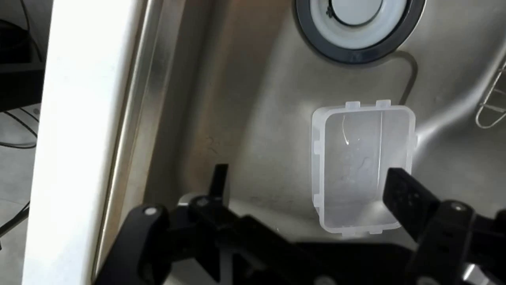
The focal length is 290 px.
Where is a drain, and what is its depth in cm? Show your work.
Pixel: (355, 30)
Opposite edges: (301, 32), (411, 32)
Size in the image = 411 - 301 = 110 px
Physical size: about 15.9 cm
Distance = focal length * physical size / size in the image = 290 * 15.9 / 110 = 41.9 cm
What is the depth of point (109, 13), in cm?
20.9
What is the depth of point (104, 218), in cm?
26.5
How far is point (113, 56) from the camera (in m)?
0.22
